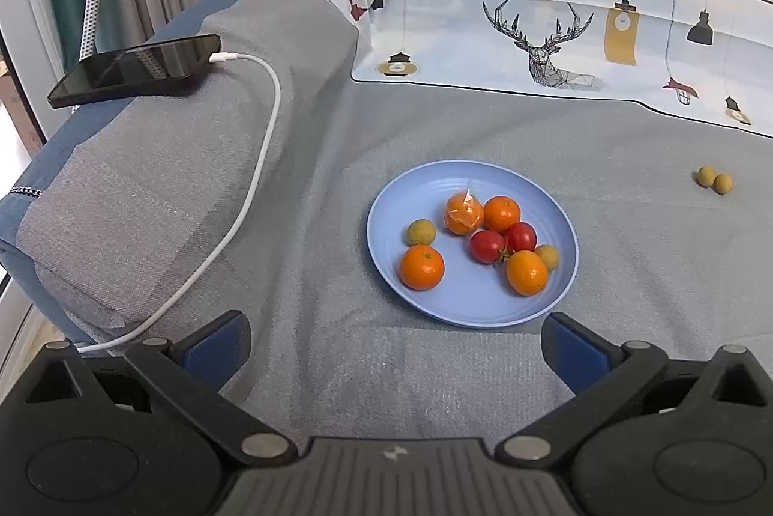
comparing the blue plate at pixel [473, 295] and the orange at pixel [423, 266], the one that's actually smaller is the orange.
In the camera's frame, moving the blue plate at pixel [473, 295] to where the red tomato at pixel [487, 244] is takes 1 cm right, 4 cm up and 2 cm forward.
